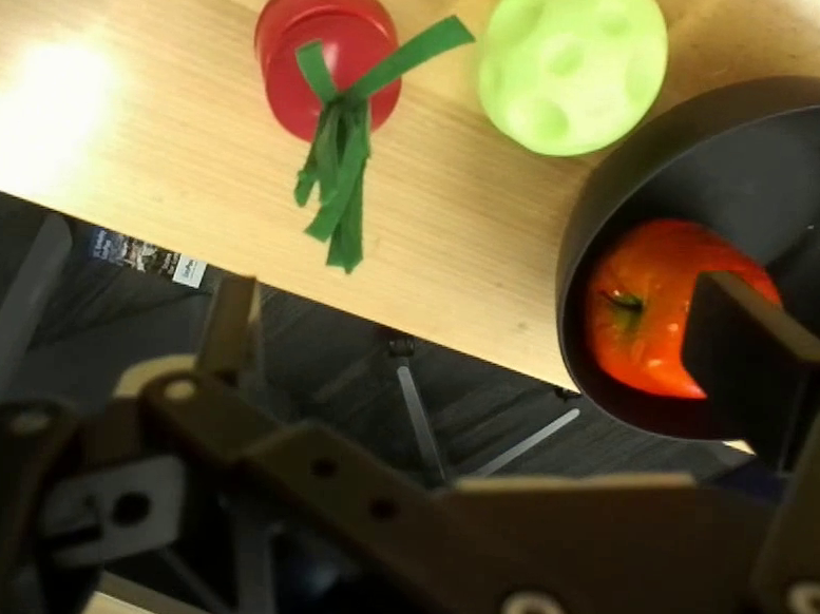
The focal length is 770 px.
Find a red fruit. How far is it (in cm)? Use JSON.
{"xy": [641, 285], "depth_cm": 32.0}
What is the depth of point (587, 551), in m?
0.08
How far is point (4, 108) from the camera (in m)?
0.32
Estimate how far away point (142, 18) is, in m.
0.30
